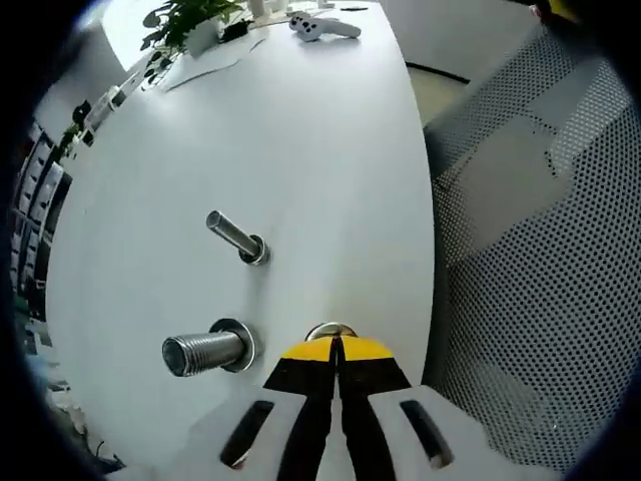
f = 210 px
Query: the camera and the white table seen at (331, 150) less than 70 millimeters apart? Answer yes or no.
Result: no
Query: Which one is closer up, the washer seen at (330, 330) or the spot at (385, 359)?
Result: spot at (385, 359)
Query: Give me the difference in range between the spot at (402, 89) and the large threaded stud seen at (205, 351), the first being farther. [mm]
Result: 128
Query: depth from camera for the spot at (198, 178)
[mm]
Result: 172
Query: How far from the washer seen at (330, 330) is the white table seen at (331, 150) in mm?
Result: 141
